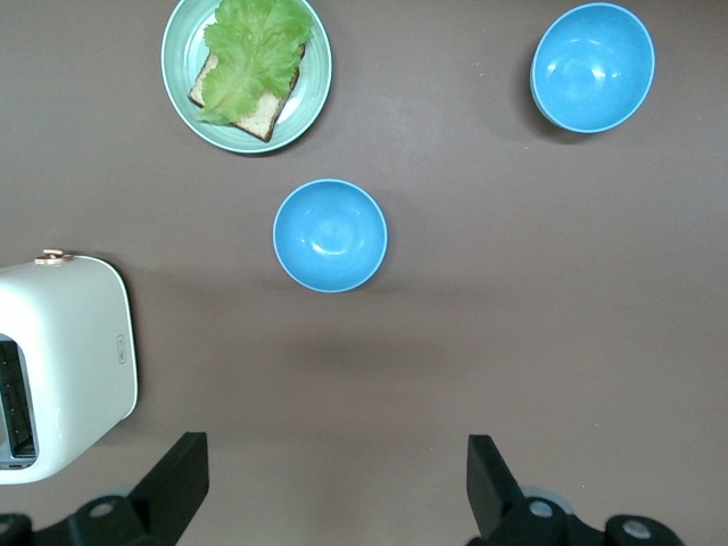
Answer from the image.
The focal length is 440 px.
Query: Pixel x=31, y=131 — depth?
Result: Pixel x=31, y=131 is at a depth of 21.8 inches.
Query: Estimate how far from the lens pixel x=683, y=273 is.
Result: The estimated depth of pixel x=683, y=273 from the camera is 22.5 inches.
Query: Can you tell how far pixel x=388, y=272 is from the camera?
Result: The camera sees pixel x=388, y=272 at a depth of 22.8 inches.
Query: Judging from the image, how far is pixel x=74, y=34 from pixel x=31, y=131?
Result: Between pixel x=74, y=34 and pixel x=31, y=131, the distance is 5.2 inches.
Query: What's the range from the camera to pixel x=605, y=140?
Result: The estimated depth of pixel x=605, y=140 from the camera is 21.4 inches.
Query: What's the as-the-crow-flies distance from pixel x=683, y=273 to pixel x=127, y=250?
Result: The distance from pixel x=683, y=273 to pixel x=127, y=250 is 28.8 inches.
Query: I'm wondering how far pixel x=605, y=140 is from pixel x=340, y=35.
Result: The estimated distance from pixel x=605, y=140 to pixel x=340, y=35 is 13.8 inches.
